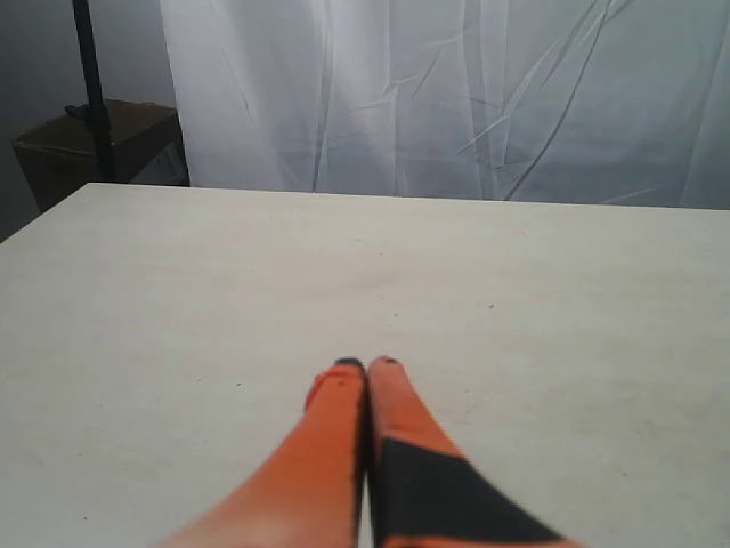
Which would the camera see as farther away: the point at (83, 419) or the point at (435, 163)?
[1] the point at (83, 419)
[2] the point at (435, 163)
2

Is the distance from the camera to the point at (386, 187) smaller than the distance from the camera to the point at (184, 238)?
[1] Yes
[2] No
2

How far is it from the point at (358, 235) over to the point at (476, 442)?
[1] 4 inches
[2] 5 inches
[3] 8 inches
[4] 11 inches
4

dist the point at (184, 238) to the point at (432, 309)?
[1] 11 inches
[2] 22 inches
1

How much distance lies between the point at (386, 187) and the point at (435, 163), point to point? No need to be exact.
3 inches.

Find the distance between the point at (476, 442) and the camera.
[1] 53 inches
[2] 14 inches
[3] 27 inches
2

